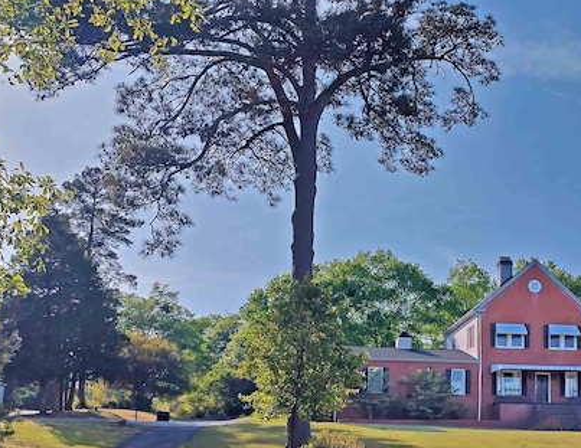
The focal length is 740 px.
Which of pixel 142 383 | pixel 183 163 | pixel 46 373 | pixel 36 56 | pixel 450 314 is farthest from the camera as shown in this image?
pixel 450 314

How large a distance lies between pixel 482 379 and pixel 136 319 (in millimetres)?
41223

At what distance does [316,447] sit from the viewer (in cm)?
1713

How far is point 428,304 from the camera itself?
62.2 m

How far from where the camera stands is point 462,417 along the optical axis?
3954 centimetres

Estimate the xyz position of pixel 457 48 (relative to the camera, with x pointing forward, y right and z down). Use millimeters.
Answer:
(18772, 4218, -4421)

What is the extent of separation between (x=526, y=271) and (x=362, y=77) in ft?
86.7

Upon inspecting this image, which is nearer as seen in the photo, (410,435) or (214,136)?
(214,136)

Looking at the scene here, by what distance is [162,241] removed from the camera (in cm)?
2136

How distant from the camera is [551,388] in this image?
41.5 metres

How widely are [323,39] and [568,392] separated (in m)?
32.0

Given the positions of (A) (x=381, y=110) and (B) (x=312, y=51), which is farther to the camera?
(A) (x=381, y=110)

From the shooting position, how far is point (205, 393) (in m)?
50.3

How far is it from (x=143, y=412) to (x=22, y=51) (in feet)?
157

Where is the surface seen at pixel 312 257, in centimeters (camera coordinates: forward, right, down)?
(1891, 56, 85)

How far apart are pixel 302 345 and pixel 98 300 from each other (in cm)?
2974

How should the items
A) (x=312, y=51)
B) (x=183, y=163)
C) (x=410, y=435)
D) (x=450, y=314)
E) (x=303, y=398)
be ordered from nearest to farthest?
(x=303, y=398) < (x=312, y=51) < (x=183, y=163) < (x=410, y=435) < (x=450, y=314)

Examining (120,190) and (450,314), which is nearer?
(120,190)

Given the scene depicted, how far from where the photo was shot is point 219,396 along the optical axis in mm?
48564

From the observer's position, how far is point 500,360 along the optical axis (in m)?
41.7

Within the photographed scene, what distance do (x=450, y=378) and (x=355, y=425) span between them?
1004 centimetres

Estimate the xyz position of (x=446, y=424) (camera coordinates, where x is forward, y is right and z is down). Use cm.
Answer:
(3795, 815, 1050)

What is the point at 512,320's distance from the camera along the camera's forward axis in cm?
4205
